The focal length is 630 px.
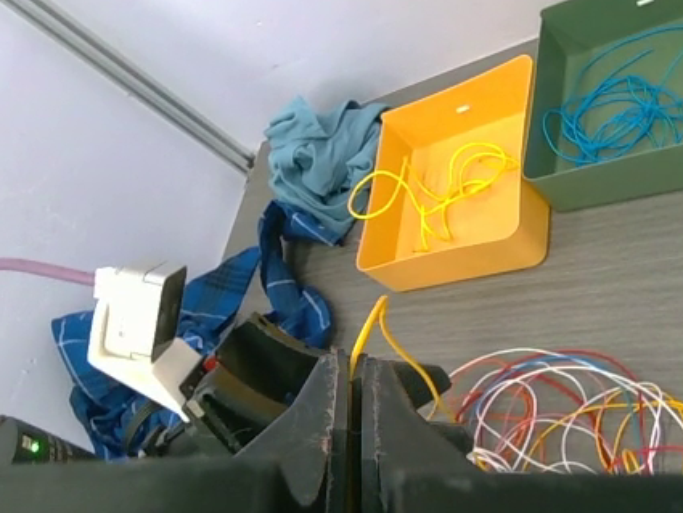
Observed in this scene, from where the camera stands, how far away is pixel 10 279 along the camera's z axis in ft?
2.614

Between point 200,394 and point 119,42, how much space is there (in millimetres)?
767

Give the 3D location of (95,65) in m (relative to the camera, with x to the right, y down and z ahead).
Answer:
(-0.340, -0.265, 0.906)

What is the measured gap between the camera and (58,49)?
2.882ft

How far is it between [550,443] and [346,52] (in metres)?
0.542

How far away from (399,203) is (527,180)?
0.635ft

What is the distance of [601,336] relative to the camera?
484 mm

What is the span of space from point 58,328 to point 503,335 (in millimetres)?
551

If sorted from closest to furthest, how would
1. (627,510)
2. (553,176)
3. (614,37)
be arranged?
(627,510) < (553,176) < (614,37)

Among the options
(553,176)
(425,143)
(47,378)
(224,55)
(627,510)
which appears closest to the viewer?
(627,510)

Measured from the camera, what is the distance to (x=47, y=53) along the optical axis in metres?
0.867

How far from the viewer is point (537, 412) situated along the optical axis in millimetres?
488

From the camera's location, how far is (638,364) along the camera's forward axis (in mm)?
454

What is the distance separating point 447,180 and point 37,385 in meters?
0.569

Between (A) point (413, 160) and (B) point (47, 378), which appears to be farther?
(B) point (47, 378)

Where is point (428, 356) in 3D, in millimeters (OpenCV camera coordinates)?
(83, 95, 593)

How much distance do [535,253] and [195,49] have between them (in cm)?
56.2

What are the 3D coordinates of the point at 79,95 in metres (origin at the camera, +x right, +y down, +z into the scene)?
(-0.357, -0.219, 0.890)

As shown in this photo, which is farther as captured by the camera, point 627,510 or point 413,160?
point 413,160

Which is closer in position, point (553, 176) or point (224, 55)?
point (553, 176)

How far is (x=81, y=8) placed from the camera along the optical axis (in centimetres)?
85.7

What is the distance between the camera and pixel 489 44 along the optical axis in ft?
2.391

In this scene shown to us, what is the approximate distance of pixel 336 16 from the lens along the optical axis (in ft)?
2.477
